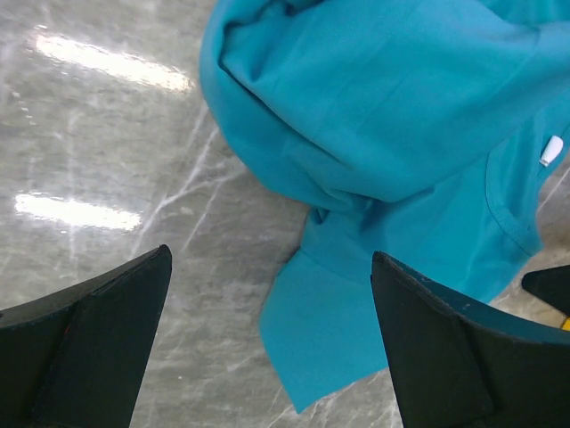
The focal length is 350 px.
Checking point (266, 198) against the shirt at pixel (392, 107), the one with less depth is the shirt at pixel (392, 107).
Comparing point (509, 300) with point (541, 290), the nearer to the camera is point (541, 290).
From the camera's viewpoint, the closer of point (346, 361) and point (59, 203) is point (59, 203).
